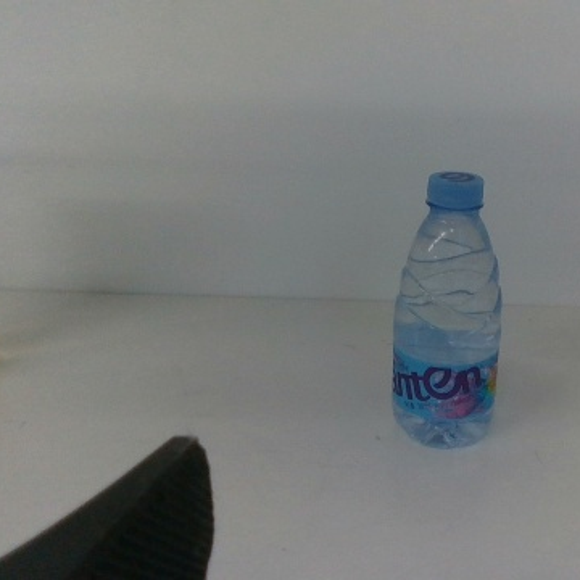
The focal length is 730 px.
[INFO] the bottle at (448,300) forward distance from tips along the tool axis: 299 millimetres
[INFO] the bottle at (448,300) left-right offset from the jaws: right by 24 millimetres
